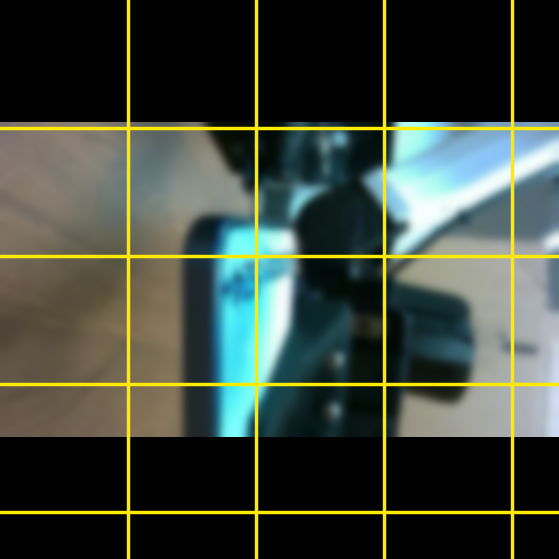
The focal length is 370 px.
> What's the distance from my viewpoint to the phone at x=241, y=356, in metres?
Approximately 0.082 m.
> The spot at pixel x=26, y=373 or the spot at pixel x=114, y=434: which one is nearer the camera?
It looks like the spot at pixel x=26, y=373 is nearer.
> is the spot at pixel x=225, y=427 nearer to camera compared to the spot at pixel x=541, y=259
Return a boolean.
true
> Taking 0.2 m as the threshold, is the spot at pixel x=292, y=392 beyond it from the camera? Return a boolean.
false
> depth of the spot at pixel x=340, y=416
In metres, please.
Approximately 0.151 m.
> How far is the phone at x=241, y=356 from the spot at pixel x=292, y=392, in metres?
Around 0.035 m, point to point.
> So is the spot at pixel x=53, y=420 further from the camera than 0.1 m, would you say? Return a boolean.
true
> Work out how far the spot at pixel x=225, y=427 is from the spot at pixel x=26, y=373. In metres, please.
Somewhere around 0.274 m.
